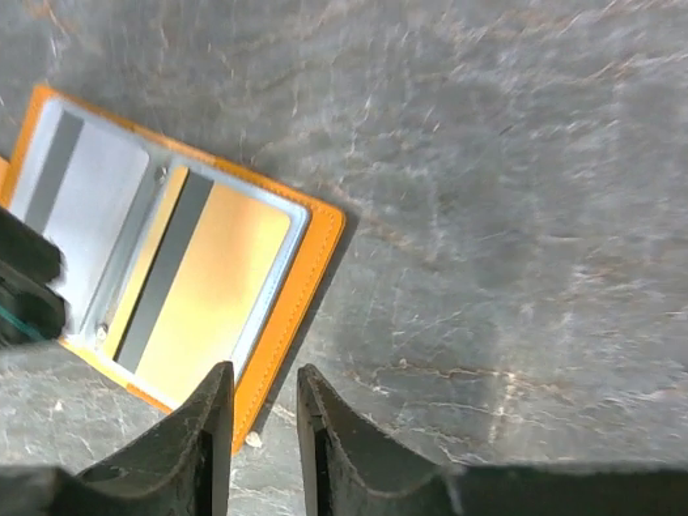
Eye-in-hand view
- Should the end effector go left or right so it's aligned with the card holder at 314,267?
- right
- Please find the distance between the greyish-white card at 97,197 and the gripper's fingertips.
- 11.7cm
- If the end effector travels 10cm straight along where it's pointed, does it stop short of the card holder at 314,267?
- no
